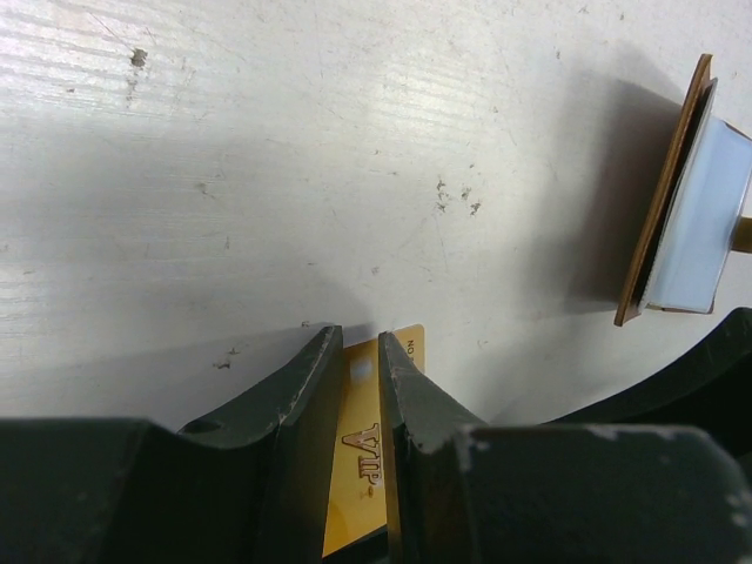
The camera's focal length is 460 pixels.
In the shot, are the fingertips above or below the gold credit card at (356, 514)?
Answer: above
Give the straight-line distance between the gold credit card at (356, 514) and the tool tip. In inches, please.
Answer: 3.1 inches
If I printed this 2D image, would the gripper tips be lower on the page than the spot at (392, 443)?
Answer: no
